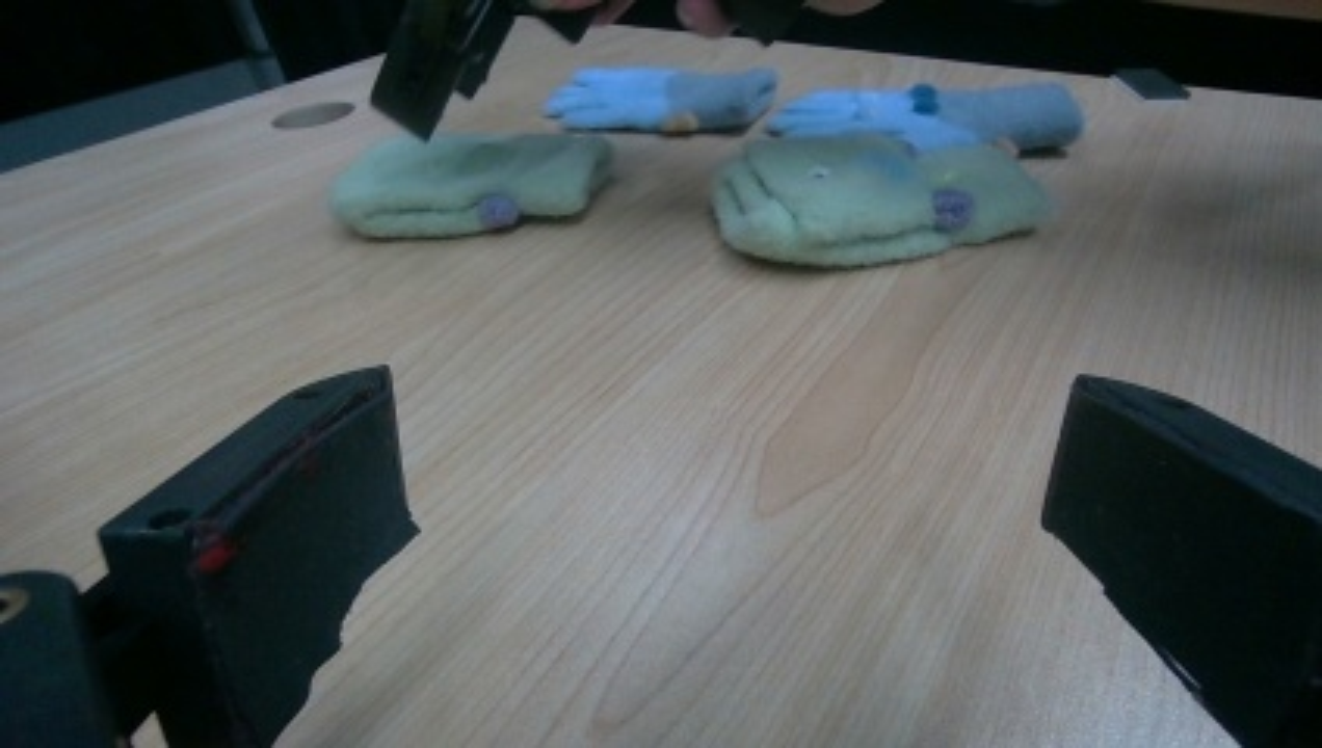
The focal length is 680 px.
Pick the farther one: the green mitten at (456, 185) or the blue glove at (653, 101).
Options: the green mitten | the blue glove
the blue glove
